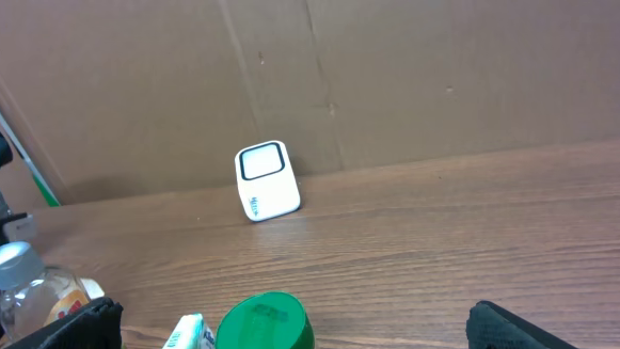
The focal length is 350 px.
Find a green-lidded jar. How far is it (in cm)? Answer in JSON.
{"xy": [267, 348], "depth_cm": 21.9}
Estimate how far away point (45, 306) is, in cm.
25.4
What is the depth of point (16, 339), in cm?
25.8
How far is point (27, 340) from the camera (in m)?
0.069
